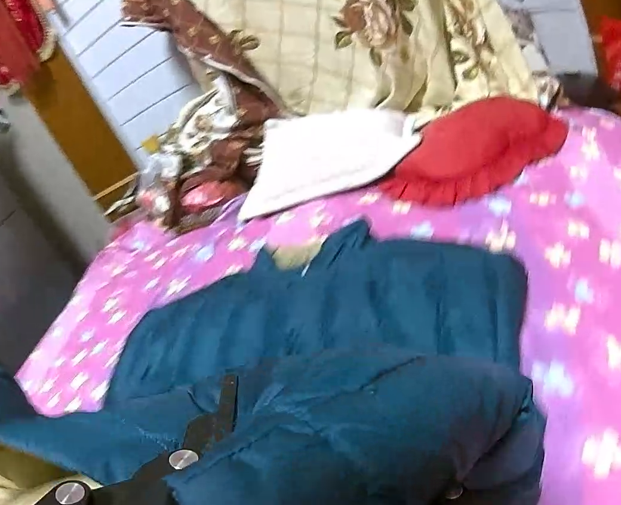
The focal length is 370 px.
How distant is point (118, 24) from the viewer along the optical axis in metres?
1.025

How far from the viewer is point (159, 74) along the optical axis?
114.5cm

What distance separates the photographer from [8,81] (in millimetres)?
1110

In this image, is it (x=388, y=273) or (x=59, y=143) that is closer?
(x=388, y=273)

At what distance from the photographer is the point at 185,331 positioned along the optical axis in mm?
439

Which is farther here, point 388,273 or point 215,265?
point 215,265

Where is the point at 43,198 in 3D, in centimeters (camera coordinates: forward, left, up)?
(155.0, 137.4, 33.0)

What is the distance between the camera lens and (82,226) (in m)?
1.637

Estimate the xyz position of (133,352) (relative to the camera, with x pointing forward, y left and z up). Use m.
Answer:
(0.452, 0.243, -0.137)

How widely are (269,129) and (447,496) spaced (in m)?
1.064

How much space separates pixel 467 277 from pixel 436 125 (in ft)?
1.460

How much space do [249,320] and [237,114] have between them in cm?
79.8

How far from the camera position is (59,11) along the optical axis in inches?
38.33

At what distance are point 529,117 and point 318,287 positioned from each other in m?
0.570

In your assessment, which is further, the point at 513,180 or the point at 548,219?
the point at 513,180

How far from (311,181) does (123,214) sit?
0.758 metres

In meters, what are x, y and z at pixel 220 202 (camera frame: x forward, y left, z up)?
(1.016, 0.251, 0.145)

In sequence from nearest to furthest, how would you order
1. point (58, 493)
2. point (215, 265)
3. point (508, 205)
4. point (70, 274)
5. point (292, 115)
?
point (58, 493)
point (508, 205)
point (215, 265)
point (292, 115)
point (70, 274)

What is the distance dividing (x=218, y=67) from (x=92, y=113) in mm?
683

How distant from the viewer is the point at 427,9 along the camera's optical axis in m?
0.792

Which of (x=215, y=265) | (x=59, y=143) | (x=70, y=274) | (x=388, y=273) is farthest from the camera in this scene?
(x=70, y=274)

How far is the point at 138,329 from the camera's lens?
490 mm

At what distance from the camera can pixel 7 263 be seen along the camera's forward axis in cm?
115.0
